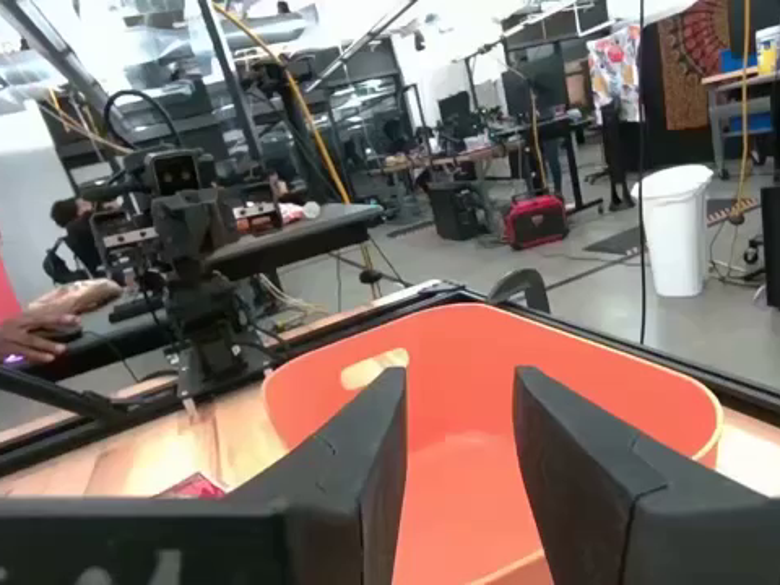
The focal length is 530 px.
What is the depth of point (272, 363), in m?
0.714
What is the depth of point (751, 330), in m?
2.139
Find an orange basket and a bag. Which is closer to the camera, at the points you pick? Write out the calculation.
Orange basket: pixel (460, 343), depth ≈ 42.5 cm
Bag: pixel (537, 218), depth ≈ 414.1 cm
Comparison: 42.5 < 414.1
Answer: orange basket
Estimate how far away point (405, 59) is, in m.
5.110
